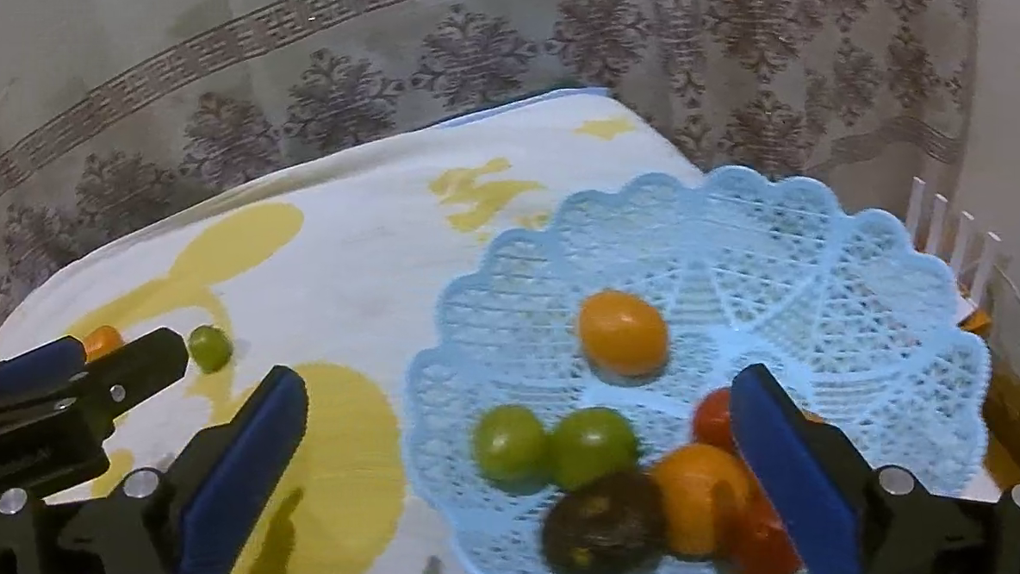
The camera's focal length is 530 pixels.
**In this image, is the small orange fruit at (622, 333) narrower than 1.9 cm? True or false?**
false

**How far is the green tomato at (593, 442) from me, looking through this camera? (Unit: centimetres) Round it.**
18 cm

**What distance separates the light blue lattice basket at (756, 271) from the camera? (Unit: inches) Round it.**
9 in

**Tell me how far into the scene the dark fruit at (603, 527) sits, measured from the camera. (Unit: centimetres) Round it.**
13 cm

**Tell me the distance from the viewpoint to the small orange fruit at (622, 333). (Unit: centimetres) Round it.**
22 cm

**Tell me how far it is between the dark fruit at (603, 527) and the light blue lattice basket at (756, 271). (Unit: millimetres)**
157 mm

